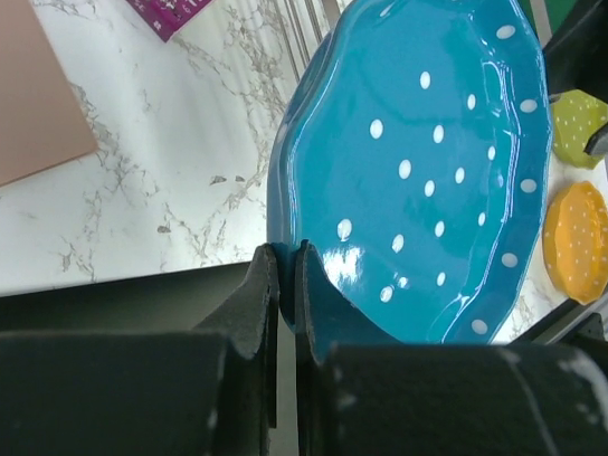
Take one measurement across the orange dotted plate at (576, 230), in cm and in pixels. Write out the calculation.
Physical size ~ 18.7 cm
Edges: (578, 183), (578, 301)
Size in the image = 301 - 183 = 118 px
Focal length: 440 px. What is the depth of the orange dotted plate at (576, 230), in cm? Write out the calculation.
Depth = focal length * physical size / size in the image = 440 * 18.7 / 118 = 69.7 cm
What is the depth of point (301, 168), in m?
0.156
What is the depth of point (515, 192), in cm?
25.0
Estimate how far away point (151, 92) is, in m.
0.348
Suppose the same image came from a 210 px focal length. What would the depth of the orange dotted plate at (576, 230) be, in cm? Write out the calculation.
Depth = focal length * physical size / size in the image = 210 * 18.7 / 118 = 33.3 cm
